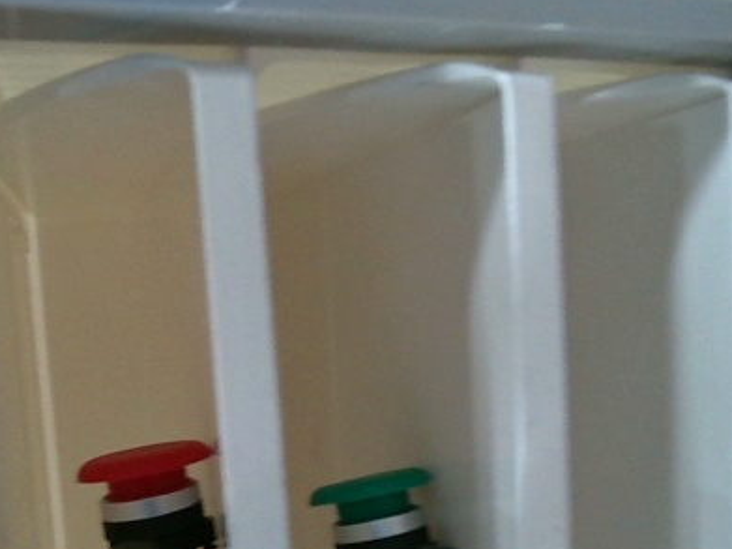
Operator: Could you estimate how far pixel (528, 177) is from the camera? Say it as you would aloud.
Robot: Seventeen centimetres.
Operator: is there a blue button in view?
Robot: no, there isn't
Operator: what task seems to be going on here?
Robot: maybe picking or sorting push buttons
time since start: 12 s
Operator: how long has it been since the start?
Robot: it's been 12 seconds since the start.
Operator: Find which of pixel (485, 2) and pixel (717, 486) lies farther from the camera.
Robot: Pixel (717, 486).
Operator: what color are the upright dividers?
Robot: the upright dividers are white.
